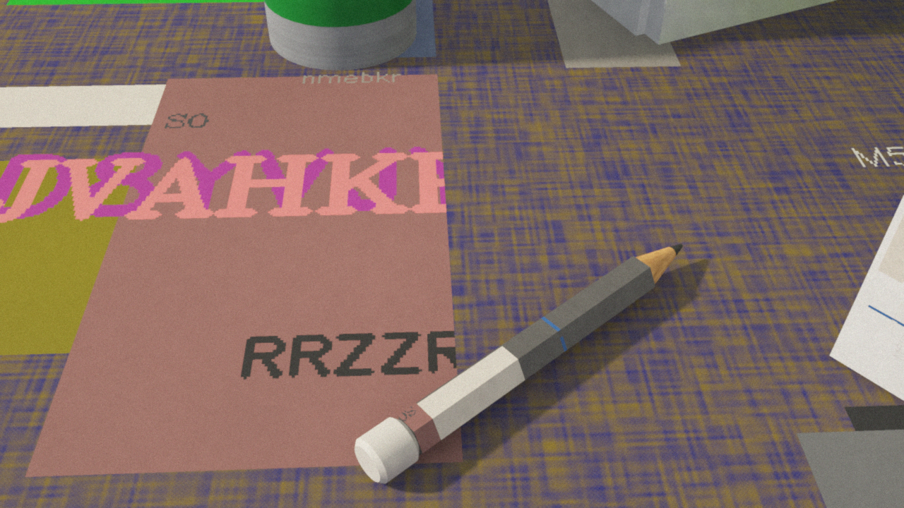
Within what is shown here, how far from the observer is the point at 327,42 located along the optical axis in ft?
0.89

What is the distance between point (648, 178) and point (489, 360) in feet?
0.28

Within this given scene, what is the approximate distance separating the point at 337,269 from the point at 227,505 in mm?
65

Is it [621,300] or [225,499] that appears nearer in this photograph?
[225,499]

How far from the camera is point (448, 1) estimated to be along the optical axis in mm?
311

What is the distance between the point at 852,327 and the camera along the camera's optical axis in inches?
7.16

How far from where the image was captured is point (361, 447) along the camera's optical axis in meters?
0.16

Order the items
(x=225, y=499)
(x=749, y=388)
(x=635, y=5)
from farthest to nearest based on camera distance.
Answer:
(x=635, y=5) → (x=749, y=388) → (x=225, y=499)

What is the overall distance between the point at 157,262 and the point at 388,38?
10.8cm

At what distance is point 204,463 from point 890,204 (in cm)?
18.2

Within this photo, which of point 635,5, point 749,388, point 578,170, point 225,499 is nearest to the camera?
point 225,499

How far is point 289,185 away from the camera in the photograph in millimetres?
233

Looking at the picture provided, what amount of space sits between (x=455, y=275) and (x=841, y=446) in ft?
0.30

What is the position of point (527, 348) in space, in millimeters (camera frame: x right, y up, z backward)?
(15, -19, -179)

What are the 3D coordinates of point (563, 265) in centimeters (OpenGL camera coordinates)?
(2.7, -0.3, -21.1)

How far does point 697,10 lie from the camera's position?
28.8 centimetres

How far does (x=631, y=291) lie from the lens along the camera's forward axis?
0.639 ft

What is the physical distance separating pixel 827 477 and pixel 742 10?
0.18 m

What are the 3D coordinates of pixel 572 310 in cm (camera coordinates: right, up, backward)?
(2.6, -1.2, -18.8)

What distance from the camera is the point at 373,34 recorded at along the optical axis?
271 millimetres

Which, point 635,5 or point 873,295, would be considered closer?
point 873,295

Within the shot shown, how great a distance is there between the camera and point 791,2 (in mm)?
305

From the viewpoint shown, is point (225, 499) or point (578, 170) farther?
point (578, 170)
